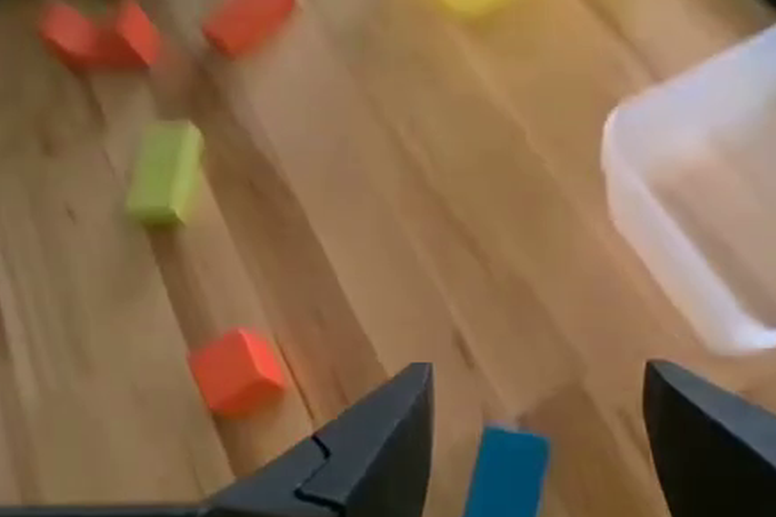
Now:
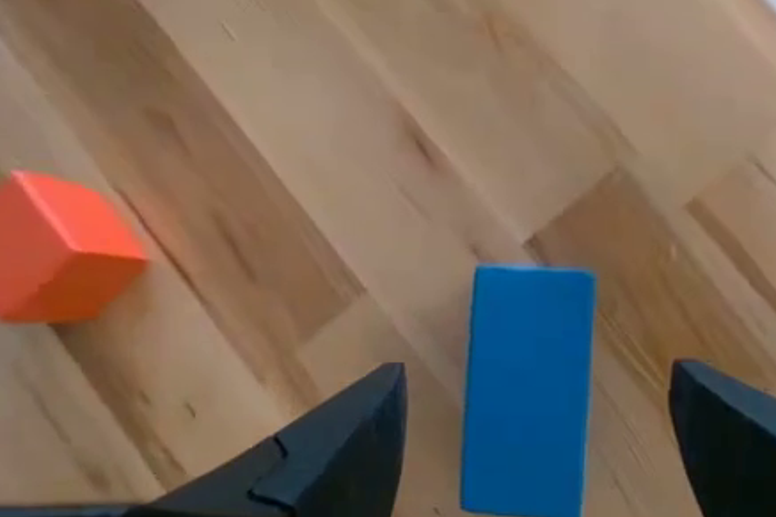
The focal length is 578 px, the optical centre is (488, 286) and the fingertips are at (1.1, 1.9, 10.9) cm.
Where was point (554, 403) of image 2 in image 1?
[517, 509]
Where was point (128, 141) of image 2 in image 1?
[292, 317]
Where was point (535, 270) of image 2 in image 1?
[517, 433]
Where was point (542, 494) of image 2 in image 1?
out of view
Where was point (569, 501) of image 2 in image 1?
out of view
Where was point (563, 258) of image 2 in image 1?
[536, 430]
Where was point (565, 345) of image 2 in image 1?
[528, 477]
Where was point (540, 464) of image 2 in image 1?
out of view
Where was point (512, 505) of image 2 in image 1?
out of view
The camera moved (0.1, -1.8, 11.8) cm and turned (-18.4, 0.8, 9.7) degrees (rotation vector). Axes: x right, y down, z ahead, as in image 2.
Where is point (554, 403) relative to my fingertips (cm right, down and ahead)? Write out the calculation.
In image 1: (517, 509)
Lens distortion: small
With the camera's turn undone = (517, 509) rotated by (18.4, -0.8, -9.7) degrees = (527, 307)
Parallax in y = 307 - 403 = -96 px
Pixels from centre = 307 - 286 = 21 px
Depth = (focal length · move down - pixels from centre · move ahead) / parallax = (578 · (-1.8) - 21 · 11.8) / (-96) = (-1040.4 - 247.8) / (-96) = -1288.2 / (-96) = 13.4 cm
Right of the camera = (x - centre x) · depth / focal length = (554 - 488) · 13.4 / 578 = 1.5 cm
Down from the camera = (y - centre y) · depth / focal length = (403 - 286) · 13.4 / 578 = 2.7 cm
From the fingertips = (right, down, depth) - fingertips = (1.5, 2.7, 13.4) - (1.1, 1.9, 10.9) = (0.4, 0.8, 2.5) cm
Between the fingers? no
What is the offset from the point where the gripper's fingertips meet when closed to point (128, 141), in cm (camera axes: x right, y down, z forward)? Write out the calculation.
In image 1: (292, 317)
Lens distortion: small
With the camera's turn undone = (292, 317) rotated by (18.4, -0.8, -9.7) degrees = (270, 163)
Parallax in x = 270 - 128 = 142 px
Pixels from centre = 270 - 488 = -218 px
Depth = (focal length · move right - pixels from centre · move ahead) / parallax = (578 · 0.1 - (-218) · 11.8) / 142 = (57.8 - (-2572.4)) / 142 = 2630.2 / 142 = 18.5 cm
Right of the camera ≈ -11.7 cm
Down from the camera ≈ -4.7 cm
From the fingertips = (right, down, depth) - fingertips = (-11.7, -4.7, 18.5) - (1.1, 1.9, 10.9) = (-12.8, -6.6, 7.6) cm
Between the fingers? no
